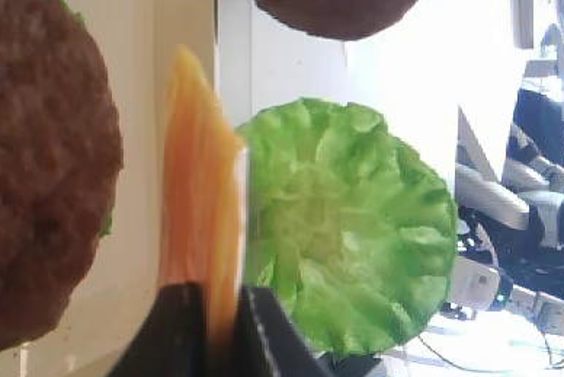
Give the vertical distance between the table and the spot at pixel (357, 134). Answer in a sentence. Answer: It's 0.063 m up.
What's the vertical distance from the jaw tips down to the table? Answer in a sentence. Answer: The drop is 0.116 m.
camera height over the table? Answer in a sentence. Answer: It's 0.180 m up.
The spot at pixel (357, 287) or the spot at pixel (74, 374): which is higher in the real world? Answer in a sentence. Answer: The spot at pixel (357, 287) is higher.
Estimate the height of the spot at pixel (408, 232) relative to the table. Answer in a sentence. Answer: It's 0.085 m up.
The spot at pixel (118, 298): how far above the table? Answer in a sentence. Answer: It's 0.000 m up.
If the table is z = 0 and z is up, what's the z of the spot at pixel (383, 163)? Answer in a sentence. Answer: It's 0.074 m up.
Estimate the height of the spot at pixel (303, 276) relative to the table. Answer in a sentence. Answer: Its height is 0.037 m.
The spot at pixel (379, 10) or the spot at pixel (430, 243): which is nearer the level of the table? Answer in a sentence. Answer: The spot at pixel (379, 10) is lower.
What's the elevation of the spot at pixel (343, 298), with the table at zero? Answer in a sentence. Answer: Its height is 0.056 m.
